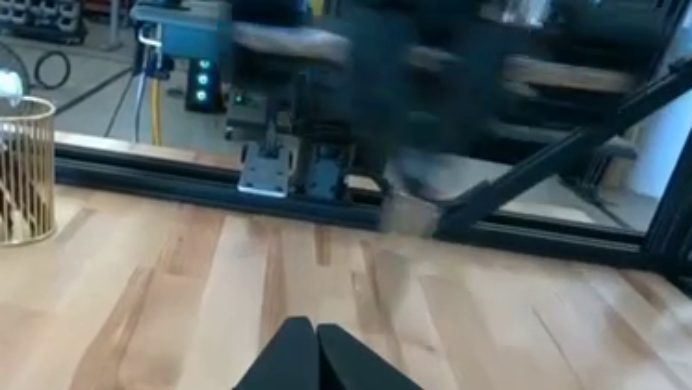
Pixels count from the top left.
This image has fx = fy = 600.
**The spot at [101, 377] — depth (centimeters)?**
31.8 centimeters.

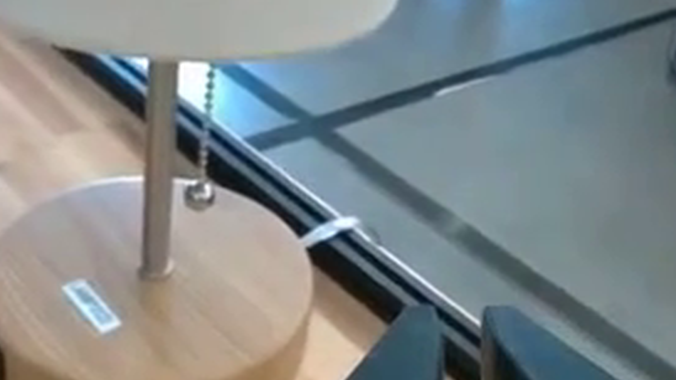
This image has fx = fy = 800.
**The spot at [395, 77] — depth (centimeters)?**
255.6 centimeters.

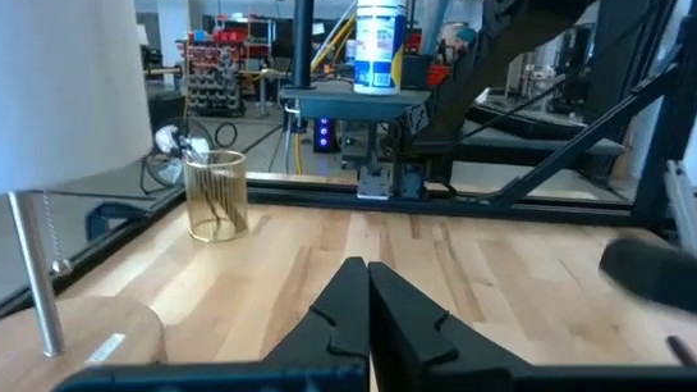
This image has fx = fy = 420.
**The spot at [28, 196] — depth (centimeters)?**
23.5 centimeters.

